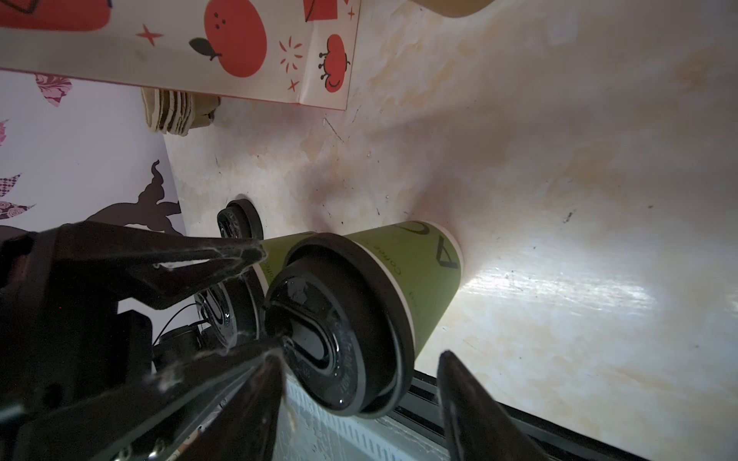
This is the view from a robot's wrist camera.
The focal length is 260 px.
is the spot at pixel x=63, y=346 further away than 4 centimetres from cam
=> Yes.
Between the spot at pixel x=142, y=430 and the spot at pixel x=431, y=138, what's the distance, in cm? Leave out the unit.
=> 20.7
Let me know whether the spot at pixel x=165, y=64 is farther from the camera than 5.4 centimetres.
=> Yes.
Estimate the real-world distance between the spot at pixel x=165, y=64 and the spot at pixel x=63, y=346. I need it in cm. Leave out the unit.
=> 12.3
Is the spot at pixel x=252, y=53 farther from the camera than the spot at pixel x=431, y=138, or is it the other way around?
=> spot at pixel x=431, y=138
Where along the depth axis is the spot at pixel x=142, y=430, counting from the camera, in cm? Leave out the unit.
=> 8.9
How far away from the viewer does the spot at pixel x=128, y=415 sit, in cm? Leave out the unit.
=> 8.7
